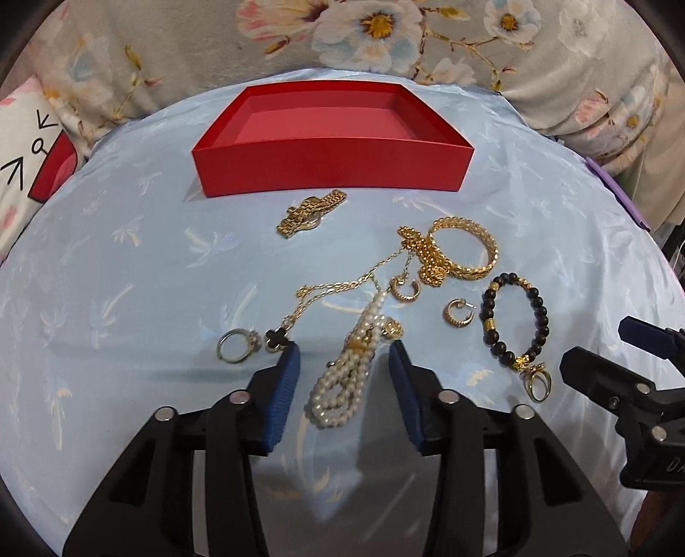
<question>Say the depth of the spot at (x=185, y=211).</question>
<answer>Around 7.7in</answer>
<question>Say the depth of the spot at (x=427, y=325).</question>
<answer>Around 5.6in</answer>
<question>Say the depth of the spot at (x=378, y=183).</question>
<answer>Around 8.6in</answer>
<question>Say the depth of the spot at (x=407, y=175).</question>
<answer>Around 8.4in</answer>
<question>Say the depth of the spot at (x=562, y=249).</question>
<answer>Around 7.7in</answer>
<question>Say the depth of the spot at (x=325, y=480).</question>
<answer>Around 3.6in</answer>
